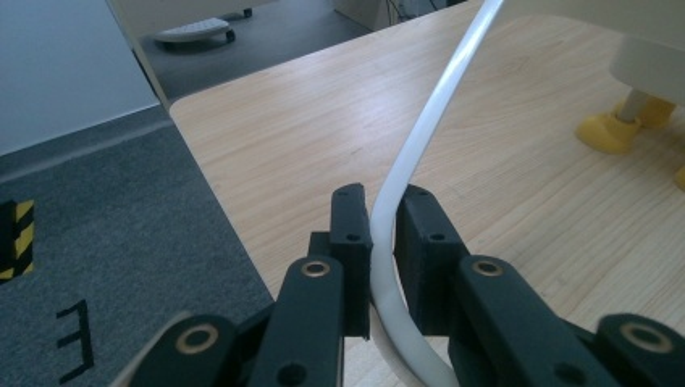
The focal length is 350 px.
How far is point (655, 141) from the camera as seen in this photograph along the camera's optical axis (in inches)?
12.92

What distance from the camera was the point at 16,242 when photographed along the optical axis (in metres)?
1.044

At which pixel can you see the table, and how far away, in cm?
(306, 137), 35.7 cm

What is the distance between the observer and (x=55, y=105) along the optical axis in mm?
1207

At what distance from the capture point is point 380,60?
1.505ft

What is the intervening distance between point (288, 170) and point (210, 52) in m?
1.751

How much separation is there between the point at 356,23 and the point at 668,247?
1973 millimetres

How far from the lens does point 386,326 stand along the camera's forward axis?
0.080 meters

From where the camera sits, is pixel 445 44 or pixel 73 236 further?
pixel 73 236

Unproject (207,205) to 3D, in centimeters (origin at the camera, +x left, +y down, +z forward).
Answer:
(42.9, 3.8, 110.8)

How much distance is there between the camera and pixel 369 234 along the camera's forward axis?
0.083 metres

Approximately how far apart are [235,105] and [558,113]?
0.352 m

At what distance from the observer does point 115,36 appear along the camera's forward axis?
3.842 ft

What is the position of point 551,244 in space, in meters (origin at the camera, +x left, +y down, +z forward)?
(-0.153, 0.037, 0.257)

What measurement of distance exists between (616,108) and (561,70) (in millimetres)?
128

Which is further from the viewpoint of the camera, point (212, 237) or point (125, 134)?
point (125, 134)

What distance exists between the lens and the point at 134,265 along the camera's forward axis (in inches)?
38.39

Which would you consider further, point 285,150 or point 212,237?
point 212,237
